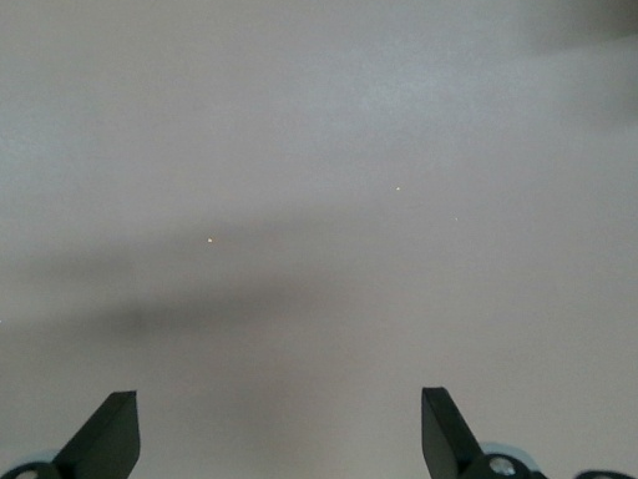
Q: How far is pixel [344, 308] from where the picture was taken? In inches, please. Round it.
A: 25 in
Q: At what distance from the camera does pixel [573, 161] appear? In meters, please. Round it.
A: 0.58 m
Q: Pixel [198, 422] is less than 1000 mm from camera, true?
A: yes
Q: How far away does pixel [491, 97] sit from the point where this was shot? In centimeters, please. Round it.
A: 57 cm
